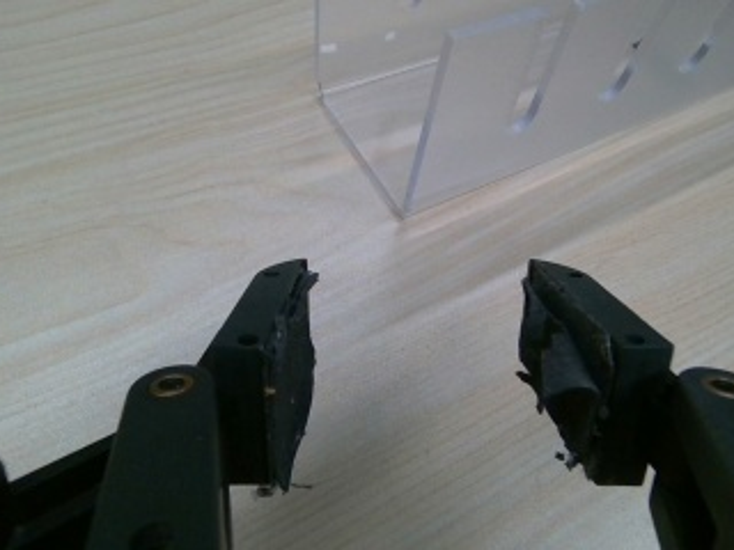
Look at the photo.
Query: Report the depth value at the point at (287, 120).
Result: That's 18.7 cm.
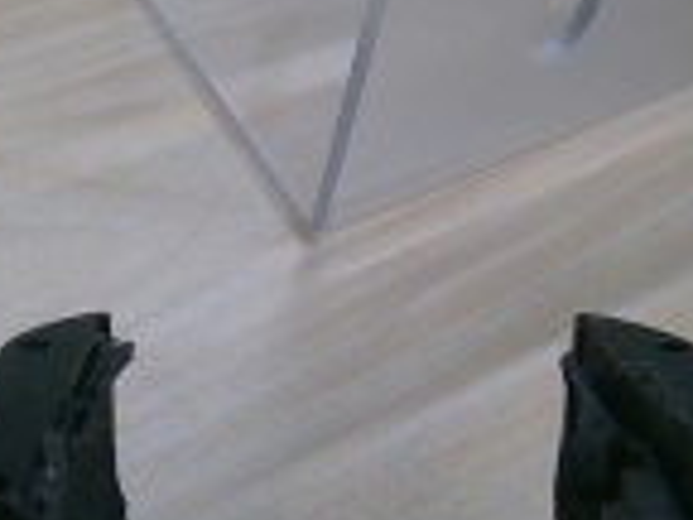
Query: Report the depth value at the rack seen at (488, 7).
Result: That's 13.6 cm.
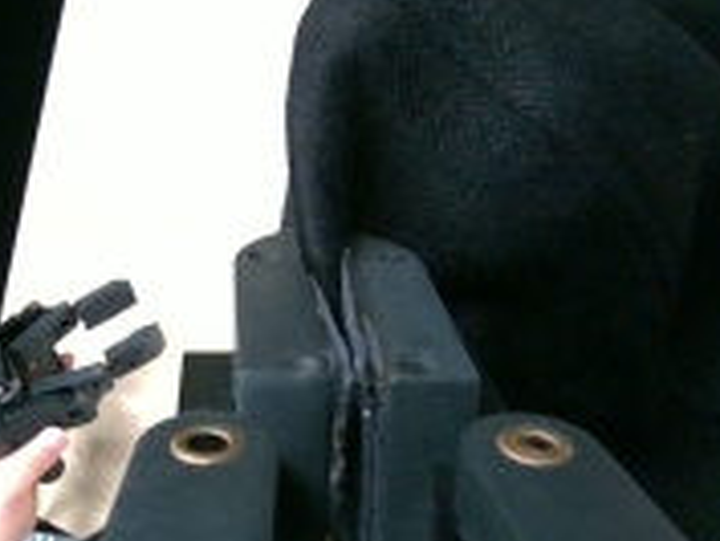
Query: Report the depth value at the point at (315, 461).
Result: That's 8.6 cm.
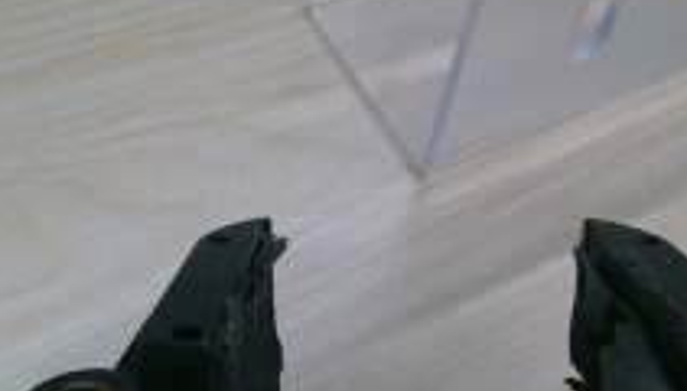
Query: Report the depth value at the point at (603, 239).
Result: That's 9.6 cm.
